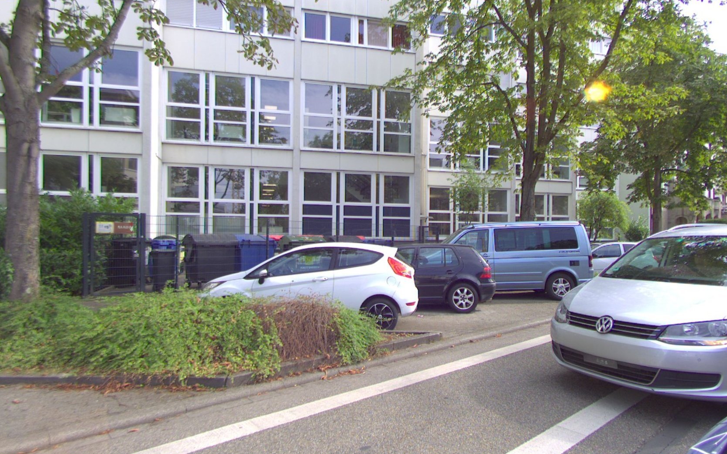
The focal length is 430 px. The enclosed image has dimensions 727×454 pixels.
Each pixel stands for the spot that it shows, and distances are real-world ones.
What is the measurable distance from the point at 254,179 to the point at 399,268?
1236 centimetres

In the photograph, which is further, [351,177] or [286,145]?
[351,177]

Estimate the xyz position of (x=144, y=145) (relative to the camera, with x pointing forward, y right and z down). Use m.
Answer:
(15.42, -7.82, -2.79)

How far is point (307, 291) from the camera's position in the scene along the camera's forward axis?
276 inches

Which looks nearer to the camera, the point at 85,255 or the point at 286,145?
the point at 85,255

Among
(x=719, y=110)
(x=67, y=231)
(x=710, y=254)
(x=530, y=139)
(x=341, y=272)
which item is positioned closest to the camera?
(x=710, y=254)

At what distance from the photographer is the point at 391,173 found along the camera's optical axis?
19.5 metres

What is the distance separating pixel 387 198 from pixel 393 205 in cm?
442

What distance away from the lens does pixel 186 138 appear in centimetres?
1771

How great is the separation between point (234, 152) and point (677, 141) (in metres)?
22.2

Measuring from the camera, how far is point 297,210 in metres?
18.4

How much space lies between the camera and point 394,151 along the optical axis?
63.9 ft

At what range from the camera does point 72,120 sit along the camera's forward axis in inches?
601

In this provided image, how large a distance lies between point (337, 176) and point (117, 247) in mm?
11329

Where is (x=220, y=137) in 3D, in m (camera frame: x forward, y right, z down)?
(17.87, -5.92, -3.57)

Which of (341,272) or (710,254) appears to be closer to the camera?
(710,254)

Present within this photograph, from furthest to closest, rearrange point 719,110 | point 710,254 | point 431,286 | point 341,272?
point 719,110 > point 431,286 > point 341,272 > point 710,254

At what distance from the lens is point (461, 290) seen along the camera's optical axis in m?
8.86

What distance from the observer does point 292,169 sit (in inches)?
726

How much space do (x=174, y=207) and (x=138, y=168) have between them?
2.40 meters

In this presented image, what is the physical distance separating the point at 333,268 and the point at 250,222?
11.8m

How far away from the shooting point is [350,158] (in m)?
18.9

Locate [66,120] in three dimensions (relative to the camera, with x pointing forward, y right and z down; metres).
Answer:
(16.02, -11.04, -3.83)
